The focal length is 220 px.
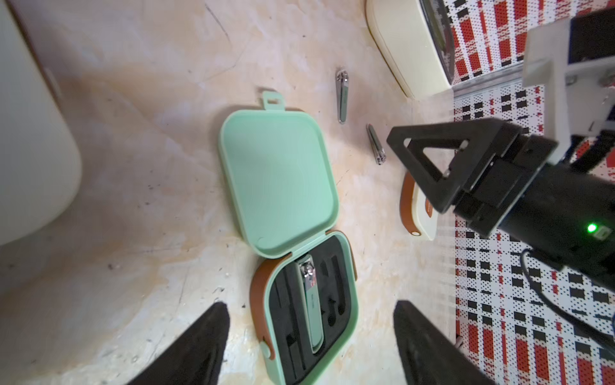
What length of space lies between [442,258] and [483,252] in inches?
8.84

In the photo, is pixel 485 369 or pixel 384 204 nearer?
pixel 384 204

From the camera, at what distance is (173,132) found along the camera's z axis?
13.1 centimetres

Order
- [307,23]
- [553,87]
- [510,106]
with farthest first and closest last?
[510,106]
[307,23]
[553,87]

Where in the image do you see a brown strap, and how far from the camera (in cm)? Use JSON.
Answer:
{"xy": [407, 204], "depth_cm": 35.2}

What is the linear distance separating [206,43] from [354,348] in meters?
0.312

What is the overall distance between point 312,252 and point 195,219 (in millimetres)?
99

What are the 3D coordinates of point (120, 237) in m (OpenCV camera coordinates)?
(-0.098, 0.023, 0.112)

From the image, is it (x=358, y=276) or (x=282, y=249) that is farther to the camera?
(x=358, y=276)

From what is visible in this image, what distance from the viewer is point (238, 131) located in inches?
6.27

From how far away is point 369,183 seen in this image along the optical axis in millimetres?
295

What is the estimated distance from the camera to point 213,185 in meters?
0.147

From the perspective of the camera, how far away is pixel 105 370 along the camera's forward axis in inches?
4.16

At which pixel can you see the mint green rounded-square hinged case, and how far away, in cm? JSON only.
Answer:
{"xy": [280, 180], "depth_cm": 18.3}

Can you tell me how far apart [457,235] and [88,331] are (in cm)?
83.0

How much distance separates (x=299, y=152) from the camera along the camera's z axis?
0.201 m

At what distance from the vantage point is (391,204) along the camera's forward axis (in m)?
0.340

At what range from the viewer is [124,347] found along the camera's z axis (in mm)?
111

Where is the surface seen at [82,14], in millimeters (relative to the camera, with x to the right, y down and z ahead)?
(-112, -81, 106)
